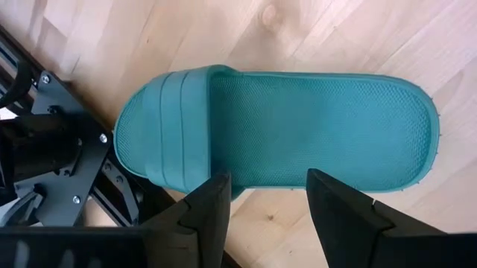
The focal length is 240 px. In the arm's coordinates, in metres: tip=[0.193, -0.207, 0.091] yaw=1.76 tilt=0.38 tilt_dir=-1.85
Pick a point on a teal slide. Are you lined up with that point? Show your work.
Teal slide: pixel (261, 126)
Spot straight below the gripper: (288, 144)
Offset right in the image ≈ -0.021 m
Offset up in the image ≈ 0.013 m
Image right, in the arm's axes = (cos(yaw), sin(yaw)) = (cos(1.76), sin(1.76)) = (-0.188, 0.982)
Image up, in the arm's axes = (-sin(yaw), cos(yaw)) = (-0.982, -0.188)
Move = offset right * image right + offset up * image up = -0.021 * (-0.188, 0.982) + 0.013 * (-0.982, -0.188) = (-0.009, -0.023) m
New position = tip + move = (0.193, -0.207) + (-0.009, -0.023) = (0.184, -0.230) m
Length of the move = sqrt((-0.009)^2 + (-0.023)^2) = 0.025 m
Lined up (within 0.02 m)? 0.025 >= 0.02, so no
